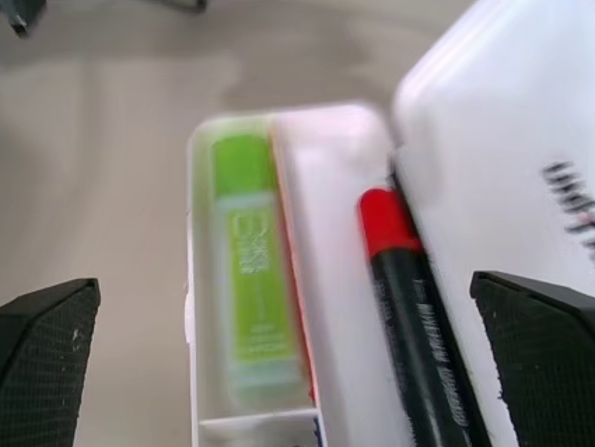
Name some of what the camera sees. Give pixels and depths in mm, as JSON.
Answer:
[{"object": "red marker", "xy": [429, 393], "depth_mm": 173}]

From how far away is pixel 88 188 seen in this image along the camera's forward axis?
25.0 centimetres

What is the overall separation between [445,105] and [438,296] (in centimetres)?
8.3

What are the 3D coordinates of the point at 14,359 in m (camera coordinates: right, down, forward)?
(-0.034, 0.016, 0.063)

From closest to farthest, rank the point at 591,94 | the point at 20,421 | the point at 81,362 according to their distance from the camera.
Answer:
the point at 20,421 < the point at 81,362 < the point at 591,94

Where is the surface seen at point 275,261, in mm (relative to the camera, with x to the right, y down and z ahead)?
(-9, 14, 207)

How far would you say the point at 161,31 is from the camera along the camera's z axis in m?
0.324

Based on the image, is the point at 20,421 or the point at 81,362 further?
the point at 81,362

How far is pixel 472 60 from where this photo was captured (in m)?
0.226

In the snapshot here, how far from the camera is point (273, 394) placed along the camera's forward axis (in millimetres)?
180

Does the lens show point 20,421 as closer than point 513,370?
Yes

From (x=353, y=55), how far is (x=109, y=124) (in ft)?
0.444

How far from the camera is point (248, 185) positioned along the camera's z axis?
0.749ft

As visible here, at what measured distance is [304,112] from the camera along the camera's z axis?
246 mm

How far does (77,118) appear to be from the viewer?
0.920 feet

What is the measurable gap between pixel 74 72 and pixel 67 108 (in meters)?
0.031

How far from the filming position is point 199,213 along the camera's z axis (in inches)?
8.76

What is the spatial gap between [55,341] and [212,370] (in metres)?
0.117
